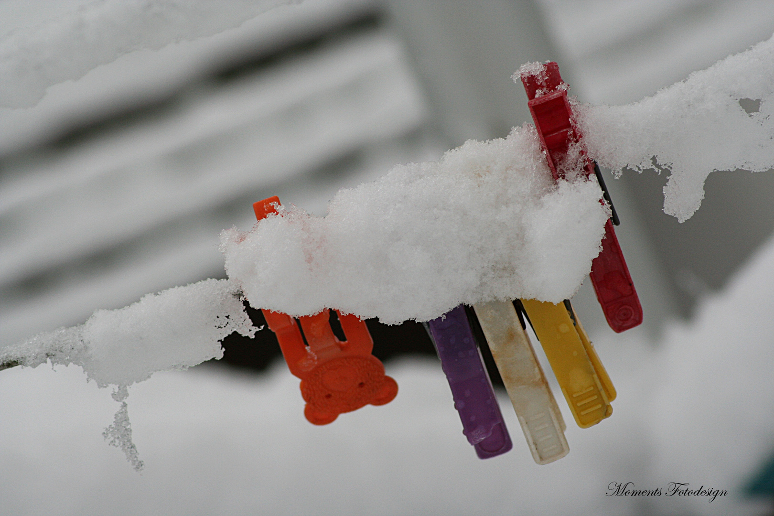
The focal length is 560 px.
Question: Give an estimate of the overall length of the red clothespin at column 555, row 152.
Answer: It comes to about 2.9 inches.

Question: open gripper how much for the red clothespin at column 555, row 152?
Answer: Best guess: 0.5 inches.

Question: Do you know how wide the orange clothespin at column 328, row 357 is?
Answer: Maybe 1.0 inches.

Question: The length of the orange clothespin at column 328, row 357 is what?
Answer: I'd say 2.8 inches.

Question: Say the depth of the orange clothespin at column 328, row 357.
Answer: It's about 6.6 inches away.

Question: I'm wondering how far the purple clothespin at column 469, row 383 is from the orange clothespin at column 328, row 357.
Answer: It's about 1.7 inches.

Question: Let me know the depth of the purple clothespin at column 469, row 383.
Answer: About 6.8 inches.

